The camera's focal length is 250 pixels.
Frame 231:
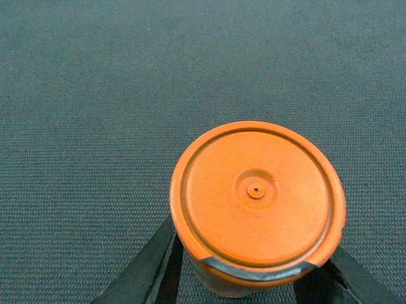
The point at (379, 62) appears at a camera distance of 8.7 inches.
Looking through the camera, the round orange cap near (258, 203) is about 2.6 inches away.
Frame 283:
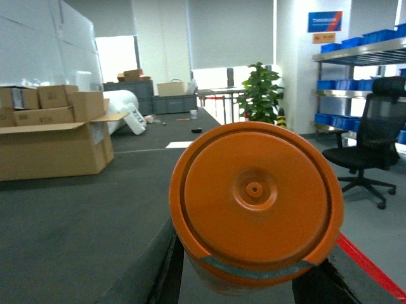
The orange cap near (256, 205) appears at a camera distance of 2.6 inches.
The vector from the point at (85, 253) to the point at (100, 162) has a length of 26.2 inches.
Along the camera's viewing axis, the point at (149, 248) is 3.0 inches out.
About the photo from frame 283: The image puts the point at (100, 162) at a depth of 48.6 inches.
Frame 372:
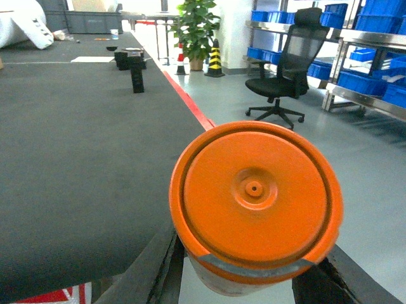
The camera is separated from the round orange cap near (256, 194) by 2.6 inches.
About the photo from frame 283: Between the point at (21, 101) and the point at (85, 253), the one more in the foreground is the point at (85, 253).
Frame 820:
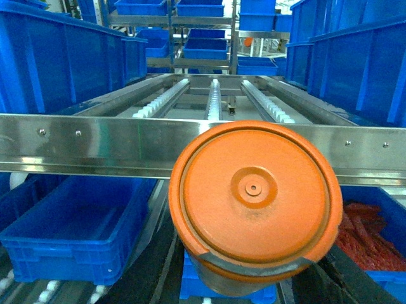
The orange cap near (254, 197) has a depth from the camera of 2.6 inches.
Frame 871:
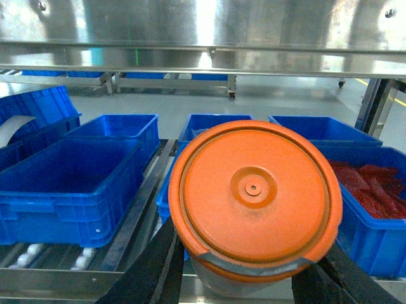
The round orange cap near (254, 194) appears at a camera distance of 2.6 inches.
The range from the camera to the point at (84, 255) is 24.0 inches.
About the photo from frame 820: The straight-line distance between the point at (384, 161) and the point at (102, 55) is 25.9 inches.
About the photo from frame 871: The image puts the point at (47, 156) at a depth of 34.5 inches.
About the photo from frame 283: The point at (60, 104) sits 45.2 inches from the camera.
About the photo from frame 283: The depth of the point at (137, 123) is 78.8 inches.
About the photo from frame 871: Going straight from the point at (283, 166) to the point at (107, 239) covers 26.9 inches.
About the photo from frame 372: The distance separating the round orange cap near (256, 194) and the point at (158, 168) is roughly 18.7 inches.
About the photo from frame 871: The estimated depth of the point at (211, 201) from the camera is 2.6 inches.
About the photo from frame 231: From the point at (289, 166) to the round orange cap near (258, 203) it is 0.5 inches.
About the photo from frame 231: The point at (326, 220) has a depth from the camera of 2.5 inches.
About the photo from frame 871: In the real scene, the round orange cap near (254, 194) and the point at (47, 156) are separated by 38.9 inches, point to point.
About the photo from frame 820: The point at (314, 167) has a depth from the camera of 2.7 inches.
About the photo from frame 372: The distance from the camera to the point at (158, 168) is 20.7 inches.
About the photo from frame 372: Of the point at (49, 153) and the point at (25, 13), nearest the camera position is the point at (49, 153).
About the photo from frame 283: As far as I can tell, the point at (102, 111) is 51.3 inches from the camera.
